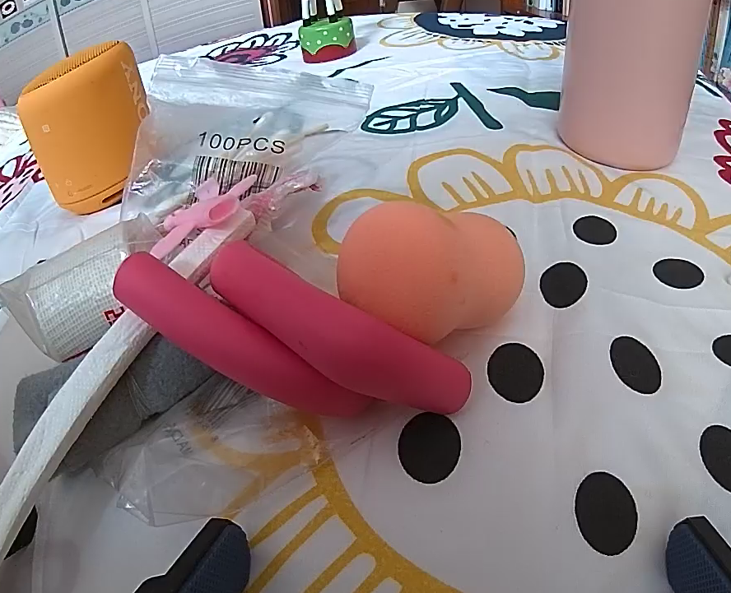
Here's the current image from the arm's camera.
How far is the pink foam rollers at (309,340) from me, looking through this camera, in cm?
11.2 centimeters
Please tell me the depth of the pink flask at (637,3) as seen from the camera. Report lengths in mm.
161 millimeters
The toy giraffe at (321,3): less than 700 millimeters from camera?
yes
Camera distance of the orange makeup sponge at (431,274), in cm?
11.8 centimeters
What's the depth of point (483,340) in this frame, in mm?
145 millimeters
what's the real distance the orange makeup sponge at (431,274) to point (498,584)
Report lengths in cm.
7.2 centimeters
